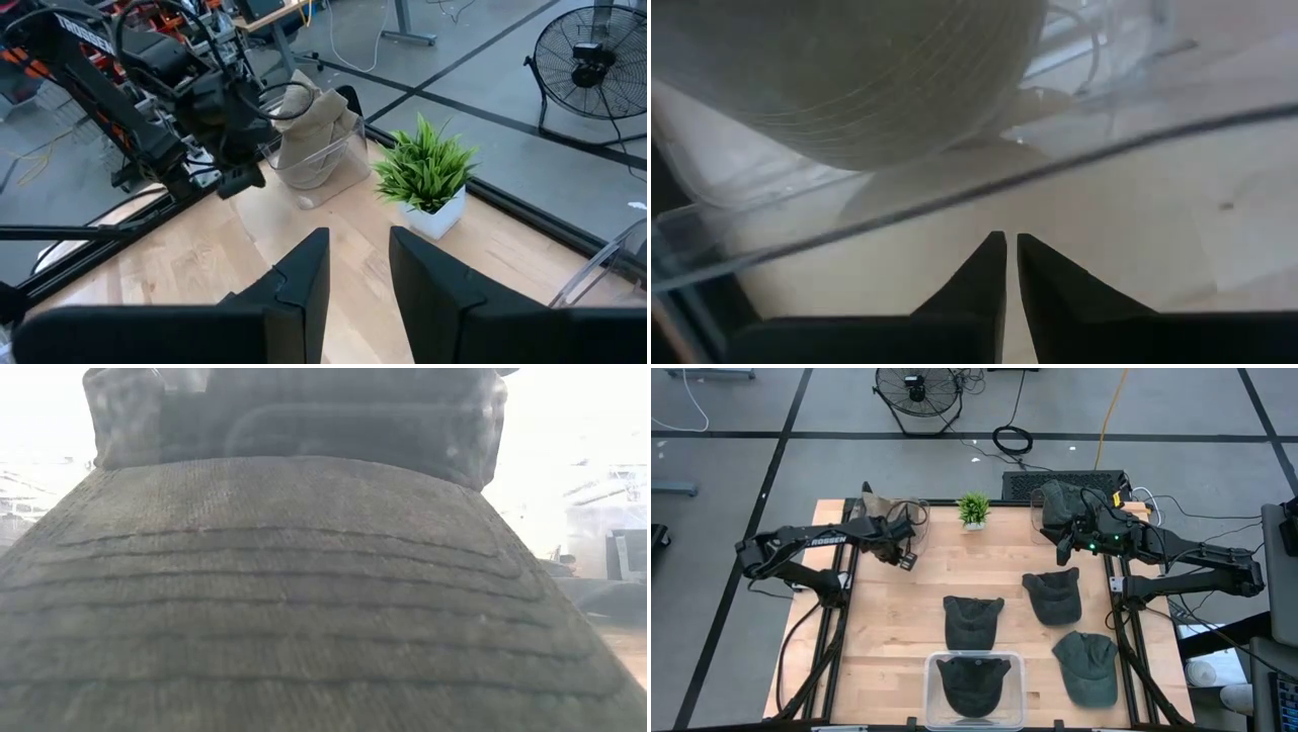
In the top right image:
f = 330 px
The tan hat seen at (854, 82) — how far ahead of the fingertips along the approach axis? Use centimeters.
Approx. 1.6 centimeters.

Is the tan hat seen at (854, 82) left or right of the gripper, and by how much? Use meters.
From here, 0.051 meters left.

